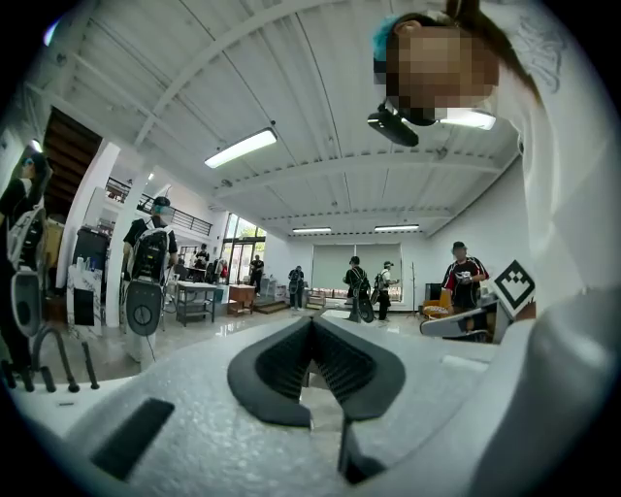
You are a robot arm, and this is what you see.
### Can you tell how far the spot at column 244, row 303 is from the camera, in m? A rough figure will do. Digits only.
3.78

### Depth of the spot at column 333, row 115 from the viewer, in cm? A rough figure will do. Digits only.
137

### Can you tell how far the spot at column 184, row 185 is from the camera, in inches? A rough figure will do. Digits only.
89

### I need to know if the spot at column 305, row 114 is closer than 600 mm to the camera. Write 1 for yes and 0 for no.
0

